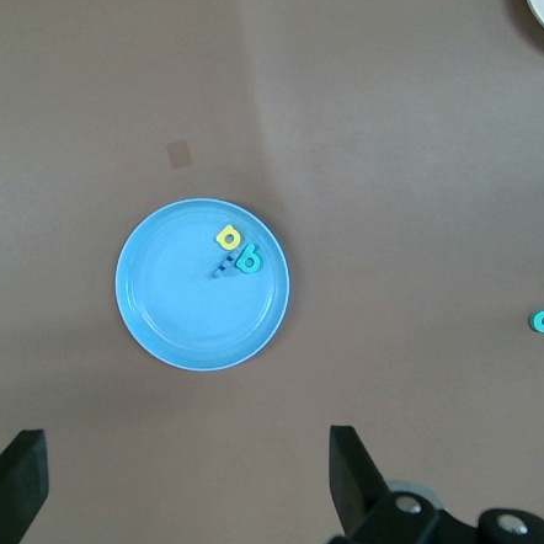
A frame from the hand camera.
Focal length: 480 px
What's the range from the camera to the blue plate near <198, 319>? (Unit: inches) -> 22.2 in
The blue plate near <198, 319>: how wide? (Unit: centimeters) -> 19.7 cm
